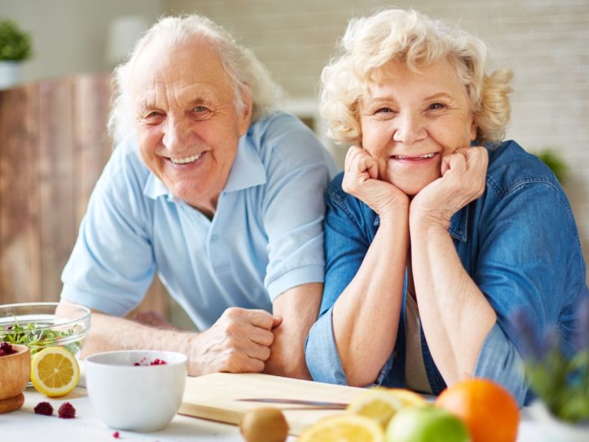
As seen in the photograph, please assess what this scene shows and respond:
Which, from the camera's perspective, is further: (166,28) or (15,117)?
(15,117)

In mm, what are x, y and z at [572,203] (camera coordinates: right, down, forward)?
(1879, -117, 4923)

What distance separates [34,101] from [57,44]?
1.03 meters

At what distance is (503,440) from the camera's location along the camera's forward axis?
2.62ft

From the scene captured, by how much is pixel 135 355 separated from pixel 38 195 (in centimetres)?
253

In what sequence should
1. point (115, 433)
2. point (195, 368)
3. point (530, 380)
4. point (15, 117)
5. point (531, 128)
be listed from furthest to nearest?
point (531, 128) > point (15, 117) > point (195, 368) > point (115, 433) > point (530, 380)

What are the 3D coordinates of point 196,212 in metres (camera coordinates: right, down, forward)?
(-0.25, -0.02, 1.81)

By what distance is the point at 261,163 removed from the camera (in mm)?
1776

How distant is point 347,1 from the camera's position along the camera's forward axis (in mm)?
5200

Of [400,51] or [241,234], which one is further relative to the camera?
[241,234]

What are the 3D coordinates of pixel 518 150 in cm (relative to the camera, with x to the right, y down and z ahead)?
(47, -15, 152)

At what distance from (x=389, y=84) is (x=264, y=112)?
557 millimetres

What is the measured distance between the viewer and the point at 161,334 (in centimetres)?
162

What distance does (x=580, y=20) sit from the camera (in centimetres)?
484

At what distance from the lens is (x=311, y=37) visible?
17.2 feet

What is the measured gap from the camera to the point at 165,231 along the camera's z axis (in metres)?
1.85

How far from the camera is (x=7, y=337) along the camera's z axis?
4.11 feet

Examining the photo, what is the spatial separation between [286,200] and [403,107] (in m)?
0.38

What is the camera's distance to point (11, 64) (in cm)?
346

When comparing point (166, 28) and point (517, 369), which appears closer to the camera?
point (517, 369)

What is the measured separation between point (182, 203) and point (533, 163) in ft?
2.77

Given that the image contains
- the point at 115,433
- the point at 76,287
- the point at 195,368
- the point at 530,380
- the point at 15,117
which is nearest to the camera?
the point at 530,380

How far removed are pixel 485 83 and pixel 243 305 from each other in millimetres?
850
